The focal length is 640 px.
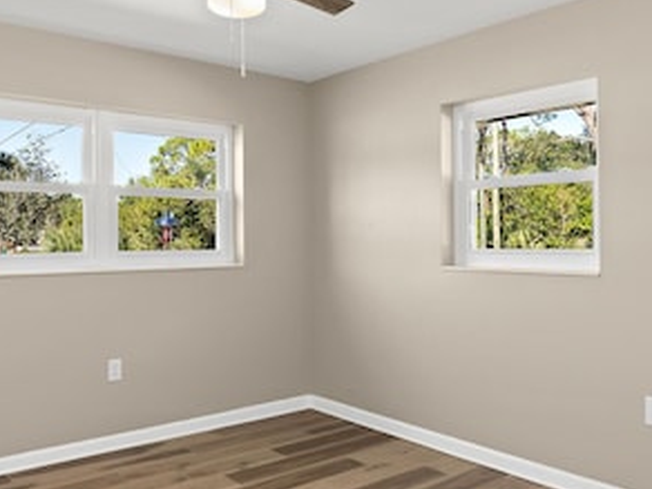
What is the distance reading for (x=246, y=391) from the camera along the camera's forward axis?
423cm

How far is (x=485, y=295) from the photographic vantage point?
3491mm

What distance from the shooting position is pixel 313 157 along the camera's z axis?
460 cm

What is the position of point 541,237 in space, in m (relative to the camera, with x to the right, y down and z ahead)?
(1.13, -0.03, 3.44)

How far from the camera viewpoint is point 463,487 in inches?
124

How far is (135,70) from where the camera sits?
375 cm

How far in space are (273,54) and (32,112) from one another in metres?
1.44

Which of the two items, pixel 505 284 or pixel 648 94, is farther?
pixel 505 284

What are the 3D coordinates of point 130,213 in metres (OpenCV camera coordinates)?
(-1.19, -0.19, 3.86)

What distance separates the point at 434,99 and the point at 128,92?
1.78 metres

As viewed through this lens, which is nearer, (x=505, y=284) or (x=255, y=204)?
(x=505, y=284)

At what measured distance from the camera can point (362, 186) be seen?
4221 mm

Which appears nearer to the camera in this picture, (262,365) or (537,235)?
(537,235)

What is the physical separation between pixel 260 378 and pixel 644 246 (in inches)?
98.2

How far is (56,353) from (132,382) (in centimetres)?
49

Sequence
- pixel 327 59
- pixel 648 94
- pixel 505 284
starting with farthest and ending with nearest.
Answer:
pixel 327 59 → pixel 505 284 → pixel 648 94

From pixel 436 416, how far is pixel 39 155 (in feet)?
8.85

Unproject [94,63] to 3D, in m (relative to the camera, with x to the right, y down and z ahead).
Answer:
(-1.31, -1.02, 3.58)

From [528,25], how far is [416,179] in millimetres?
1034

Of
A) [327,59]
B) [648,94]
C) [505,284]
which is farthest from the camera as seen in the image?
[327,59]

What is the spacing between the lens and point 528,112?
3.51m

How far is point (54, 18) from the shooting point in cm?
323

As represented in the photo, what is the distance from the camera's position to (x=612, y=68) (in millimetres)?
2988
